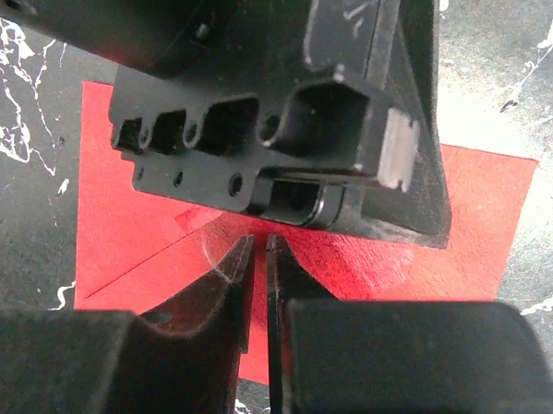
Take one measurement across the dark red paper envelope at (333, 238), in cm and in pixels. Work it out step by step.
Actual size ≈ 16.5 cm
Endpoints: (79, 194), (504, 269)
Apparent size = √((504 − 79)² + (269 − 194)²) = 432 px
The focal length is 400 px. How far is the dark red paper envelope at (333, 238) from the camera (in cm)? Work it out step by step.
Depth = focal length × actual size ÷ apparent size = 400 × 16.5 ÷ 432 = 15.3 cm
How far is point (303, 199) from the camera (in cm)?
6.9
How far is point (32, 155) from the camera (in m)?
0.167
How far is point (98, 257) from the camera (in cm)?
17.0
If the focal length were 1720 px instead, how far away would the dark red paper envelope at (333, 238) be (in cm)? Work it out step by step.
Depth = focal length × actual size ÷ apparent size = 1720 × 16.5 ÷ 432 = 65.7 cm
